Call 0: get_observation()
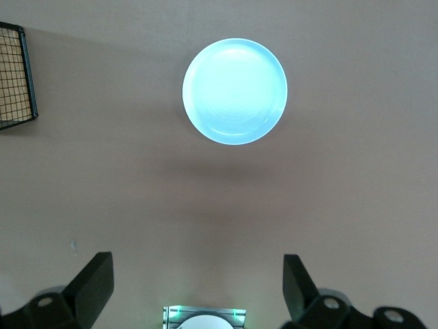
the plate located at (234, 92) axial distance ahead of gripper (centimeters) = 38.0
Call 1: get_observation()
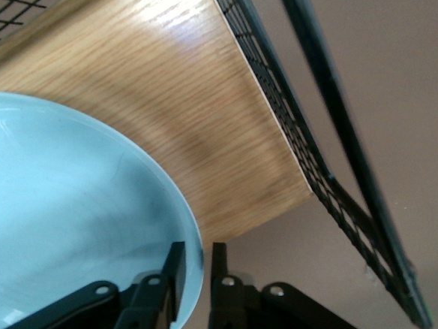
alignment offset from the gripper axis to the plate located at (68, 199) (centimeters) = 7.2 to the left, 3.7 up
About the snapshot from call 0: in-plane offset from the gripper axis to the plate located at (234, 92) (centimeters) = 4.0 to the right, 13.2 up
